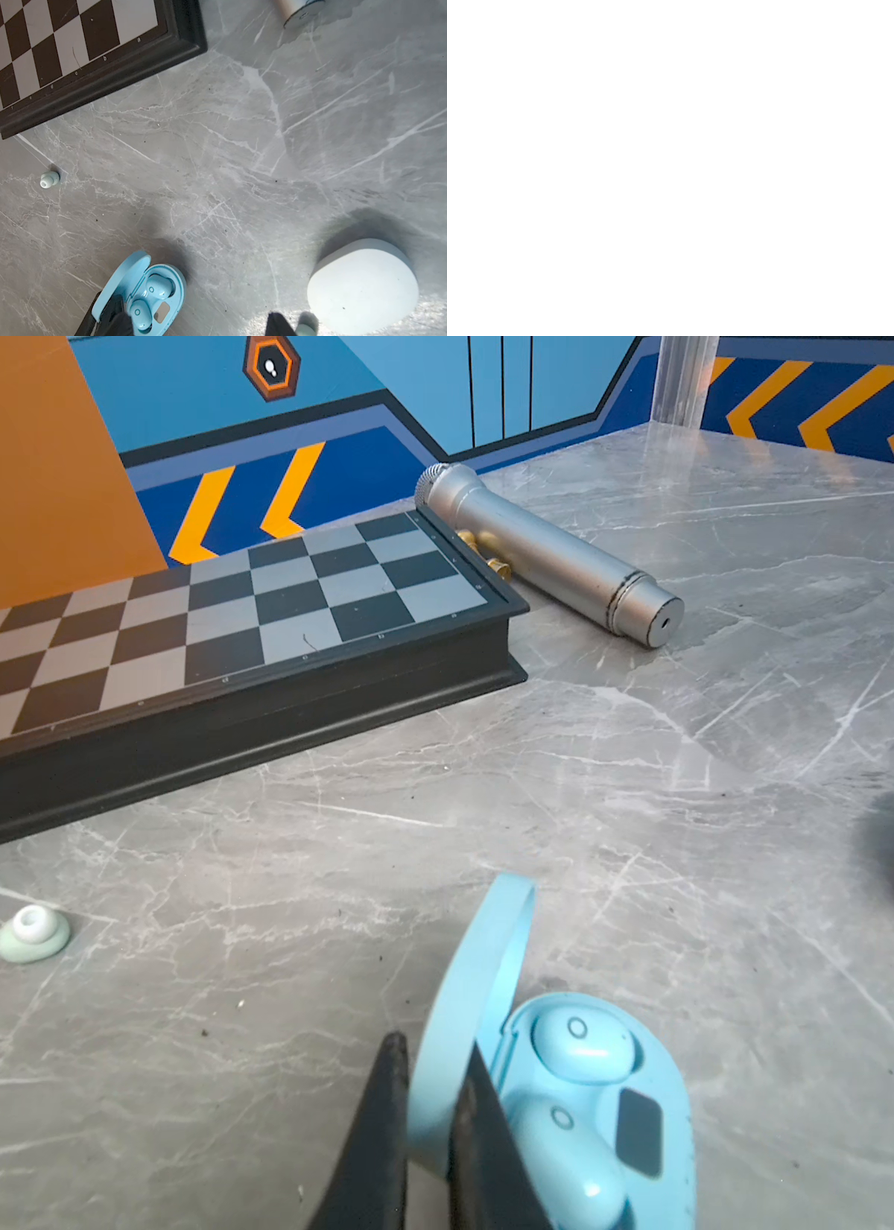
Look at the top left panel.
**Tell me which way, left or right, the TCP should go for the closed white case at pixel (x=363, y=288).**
right

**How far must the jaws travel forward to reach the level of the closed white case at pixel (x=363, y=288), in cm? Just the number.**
4.8

